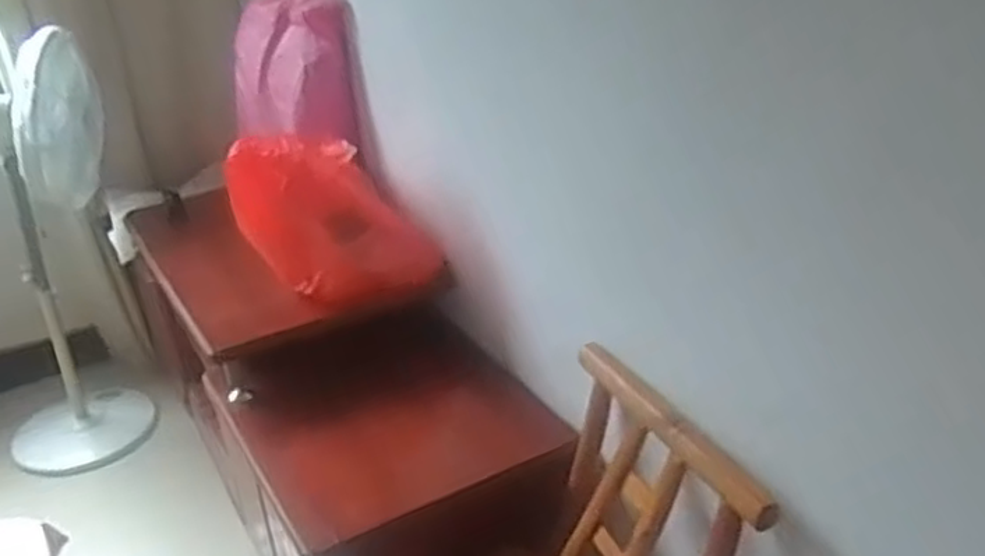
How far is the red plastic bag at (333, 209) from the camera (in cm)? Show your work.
Edges: (248, 136), (380, 295)
Physical size ≈ 40.9 cm
Size in the image = √((380 - 248)² + (295 - 136)²) = 207 px
Focal length ≈ 890 px
Depth = focal length · physical size / size in the image = 890 · 40.9 / 207 = 175.9 cm
